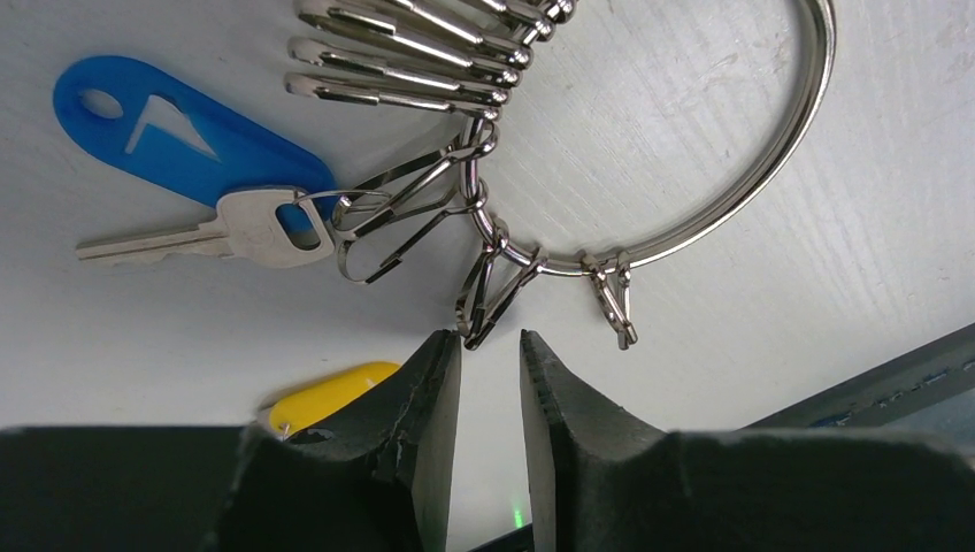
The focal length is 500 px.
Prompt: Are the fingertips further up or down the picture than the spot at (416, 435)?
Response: up

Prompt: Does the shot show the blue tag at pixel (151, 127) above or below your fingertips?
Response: above

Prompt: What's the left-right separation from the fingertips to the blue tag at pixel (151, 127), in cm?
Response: left 6.2

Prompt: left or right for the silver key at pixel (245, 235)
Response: left

